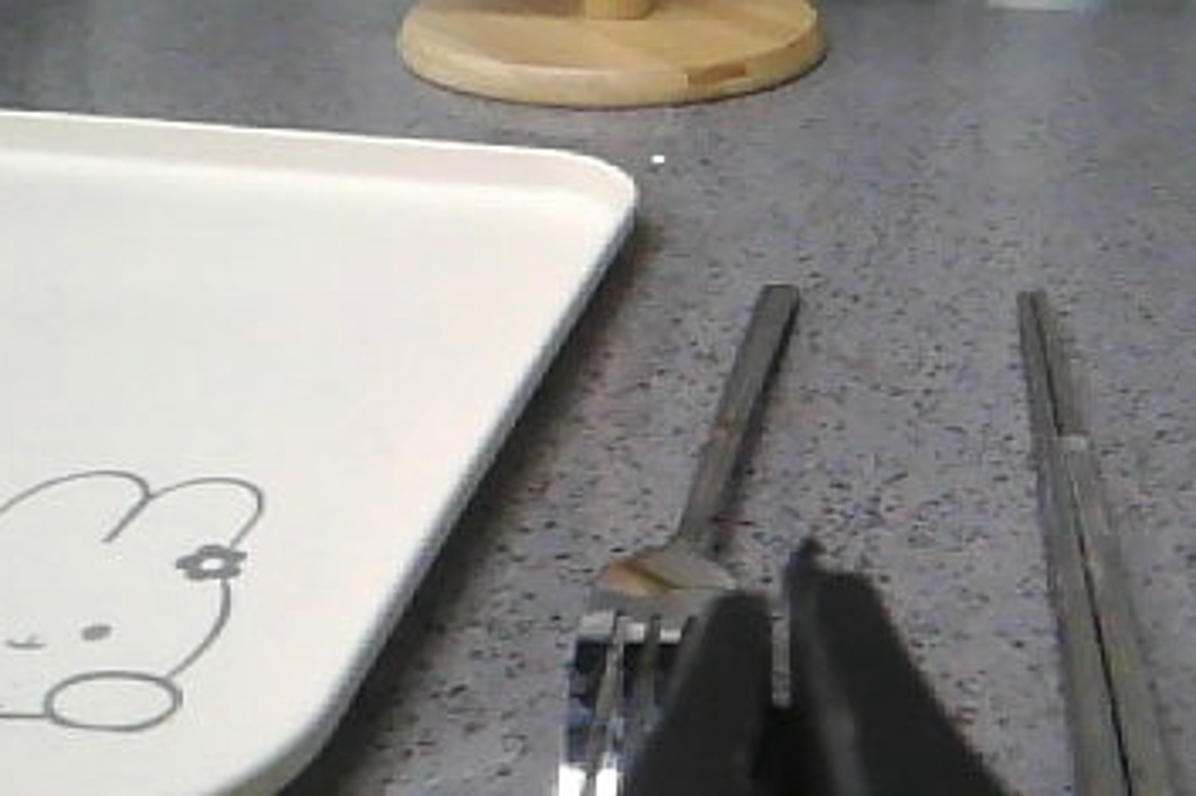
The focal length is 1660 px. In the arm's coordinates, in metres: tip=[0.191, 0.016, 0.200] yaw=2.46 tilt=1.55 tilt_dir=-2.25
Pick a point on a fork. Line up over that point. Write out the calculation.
Fork: pixel (692, 533)
Spot straight below the gripper: below the picture
Error right in the picture ≈ -0.018 m
Error up in the picture ≈ 0.163 m
Picture right, in the arm's axes = (cos(yaw), sin(yaw)) = (cos(2.46), sin(2.46)) = (-0.777, 0.630)
Picture up, in the arm's axes = (-sin(yaw), cos(yaw)) = (-0.630, -0.777)
Move = error right · picture right + error up · picture up = -0.018 · (-0.777, 0.630) + 0.163 · (-0.630, -0.777) = (-0.089, -0.138) m
Goal = tip + move = (0.191, 0.016) + (-0.089, -0.138) = (0.102, -0.122) m
Length of the move = √((-0.089)² + (-0.138)²) = 0.164 m
Lined up before the move (within 0.02 m)? 0.164 ≥ 0.02, so no
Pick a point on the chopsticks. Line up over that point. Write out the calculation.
Chopsticks: pixel (1092, 560)
Spot straight below the gripper: below the picture
Error right in the picture ≈ 0.053 m
Error up in the picture ≈ 0.157 m
Picture right, in the arm's axes = (cos(yaw), sin(yaw)) = (cos(2.46), sin(2.46)) = (-0.777, 0.630)
Picture up, in the arm's axes = (-sin(yaw), cos(yaw)) = (-0.630, -0.777)
Move = error right · picture right + error up · picture up = 0.053 · (-0.777, 0.630) + 0.157 · (-0.630, -0.777) = (-0.140, -0.089) m
Goal = tip + move = (0.191, 0.016) + (-0.140, -0.089) = (0.051, -0.073) m
Length of the move = √((-0.140)² + (-0.089)²) = 0.166 m
Lined up before the move (within 0.02 m)? 0.166 ≥ 0.02, so no
